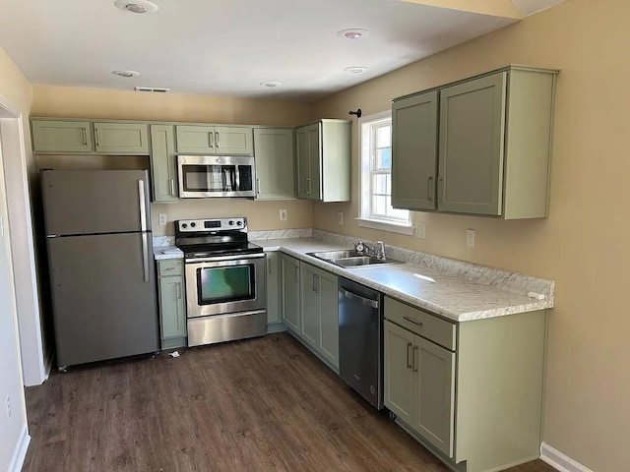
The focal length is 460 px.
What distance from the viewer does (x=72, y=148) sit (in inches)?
160

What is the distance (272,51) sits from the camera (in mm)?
3127

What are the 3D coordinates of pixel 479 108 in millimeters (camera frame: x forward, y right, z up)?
(2383, 855, 661)

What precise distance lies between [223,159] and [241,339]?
1780 millimetres

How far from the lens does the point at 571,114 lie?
2.29 metres

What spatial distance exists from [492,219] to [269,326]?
104 inches

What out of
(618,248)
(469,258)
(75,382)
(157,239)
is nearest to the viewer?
(618,248)

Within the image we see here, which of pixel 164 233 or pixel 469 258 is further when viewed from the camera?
pixel 164 233

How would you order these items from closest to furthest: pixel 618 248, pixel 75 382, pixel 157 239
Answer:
pixel 618 248 < pixel 75 382 < pixel 157 239

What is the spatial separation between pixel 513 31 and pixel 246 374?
10.1 feet

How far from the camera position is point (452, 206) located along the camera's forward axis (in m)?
2.62

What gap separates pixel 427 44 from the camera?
2.97m

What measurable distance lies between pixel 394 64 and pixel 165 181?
2338mm

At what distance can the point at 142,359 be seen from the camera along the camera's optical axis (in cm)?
409

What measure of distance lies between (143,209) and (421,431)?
9.07 feet

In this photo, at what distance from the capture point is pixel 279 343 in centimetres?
443

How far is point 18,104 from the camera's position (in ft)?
11.6

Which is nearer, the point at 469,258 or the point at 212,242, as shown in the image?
the point at 469,258

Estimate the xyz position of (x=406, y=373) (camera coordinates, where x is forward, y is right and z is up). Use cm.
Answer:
(267, 53, -80)

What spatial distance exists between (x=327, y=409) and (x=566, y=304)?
167cm

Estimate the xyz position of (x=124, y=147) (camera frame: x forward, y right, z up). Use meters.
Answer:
(4.20, -1.74, 0.82)

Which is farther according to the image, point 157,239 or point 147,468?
point 157,239

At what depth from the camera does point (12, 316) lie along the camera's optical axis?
2.75m
